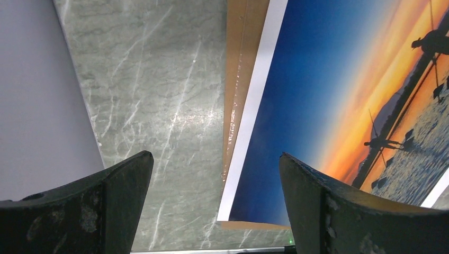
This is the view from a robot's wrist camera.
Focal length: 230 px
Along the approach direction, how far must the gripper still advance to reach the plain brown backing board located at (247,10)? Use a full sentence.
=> In the pointing direction, the distance still to close between the jaws and the plain brown backing board located at (247,10) is 14.1 cm.
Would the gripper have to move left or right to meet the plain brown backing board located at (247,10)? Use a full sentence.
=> From the hand's current position, the plain brown backing board located at (247,10) is to the right.
